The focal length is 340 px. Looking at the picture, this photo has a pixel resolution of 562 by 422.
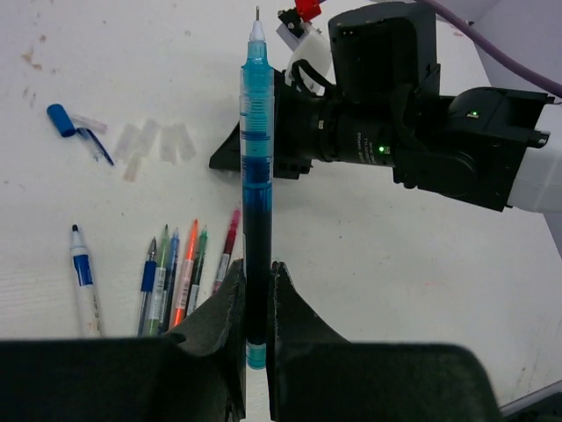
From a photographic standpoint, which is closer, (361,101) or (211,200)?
(361,101)

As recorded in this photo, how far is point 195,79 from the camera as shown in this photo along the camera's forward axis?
1.408 feet

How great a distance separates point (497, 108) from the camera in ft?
0.746

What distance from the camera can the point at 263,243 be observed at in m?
0.107

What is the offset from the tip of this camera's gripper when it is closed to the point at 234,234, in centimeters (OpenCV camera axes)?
(-4.9, -0.2, 22.9)

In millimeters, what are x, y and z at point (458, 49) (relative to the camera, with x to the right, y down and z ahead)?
(366, -348, 719)

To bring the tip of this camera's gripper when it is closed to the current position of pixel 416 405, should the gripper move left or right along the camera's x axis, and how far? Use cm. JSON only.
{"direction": "right", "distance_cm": 2.0}

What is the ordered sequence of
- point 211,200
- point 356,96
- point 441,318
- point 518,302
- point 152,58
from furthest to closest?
1. point 518,302
2. point 441,318
3. point 152,58
4. point 211,200
5. point 356,96

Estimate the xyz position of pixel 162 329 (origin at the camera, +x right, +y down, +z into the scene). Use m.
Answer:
(-0.115, 0.107, 0.316)

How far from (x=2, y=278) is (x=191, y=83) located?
286mm

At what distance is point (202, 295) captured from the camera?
1.135 feet

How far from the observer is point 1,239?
29.4 cm

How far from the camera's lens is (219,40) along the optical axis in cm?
46.6

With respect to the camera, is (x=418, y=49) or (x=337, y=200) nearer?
(x=418, y=49)

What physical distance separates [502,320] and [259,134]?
0.560 meters

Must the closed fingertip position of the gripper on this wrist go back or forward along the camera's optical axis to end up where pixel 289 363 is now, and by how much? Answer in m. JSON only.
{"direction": "back", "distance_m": 0.108}

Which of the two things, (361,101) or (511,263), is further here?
(511,263)

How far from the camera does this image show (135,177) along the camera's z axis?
35.8cm

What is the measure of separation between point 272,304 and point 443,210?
50.2 cm

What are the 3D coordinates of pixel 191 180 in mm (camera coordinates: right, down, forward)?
(-106, -37, 382)

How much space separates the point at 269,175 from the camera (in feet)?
0.321

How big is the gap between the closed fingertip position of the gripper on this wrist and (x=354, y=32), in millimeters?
172

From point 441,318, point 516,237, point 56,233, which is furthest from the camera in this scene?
point 516,237

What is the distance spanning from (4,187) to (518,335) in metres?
0.670

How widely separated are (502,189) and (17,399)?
0.834 ft

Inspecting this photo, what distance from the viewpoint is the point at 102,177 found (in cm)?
34.5

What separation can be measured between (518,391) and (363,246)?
0.301 meters
